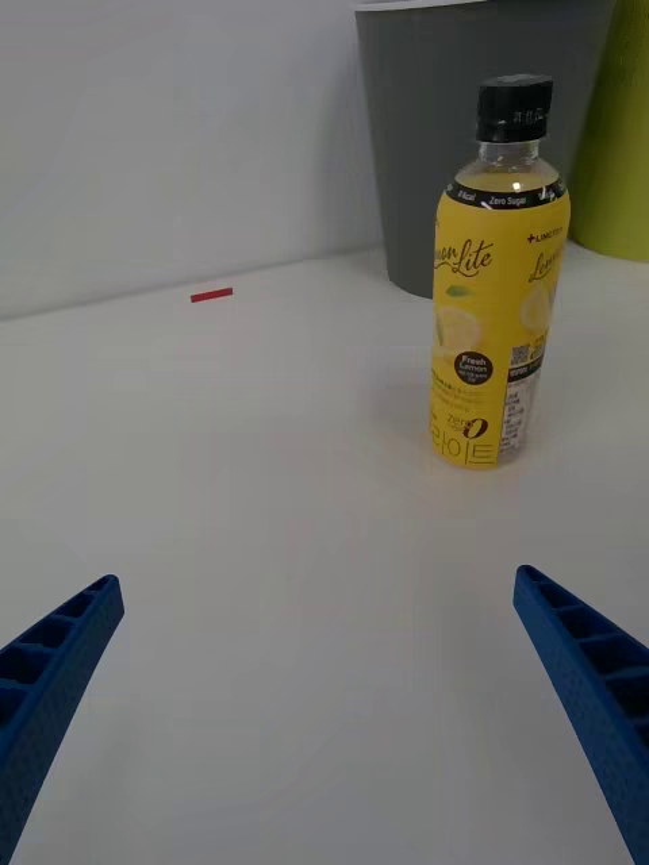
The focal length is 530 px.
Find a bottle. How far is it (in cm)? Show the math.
Location: (494, 285)
Edges: (434, 267), (558, 275)
Apparent span = √((558 - 434)² + (275 - 267)²) = 124 px
Actual span ≈ 6.0 cm
Depth = focal length · actual span / apparent span = 530 · 6.0 / 124 = 25.6 cm
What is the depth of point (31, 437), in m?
0.421
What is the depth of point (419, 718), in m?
0.222
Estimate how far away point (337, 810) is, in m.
0.200
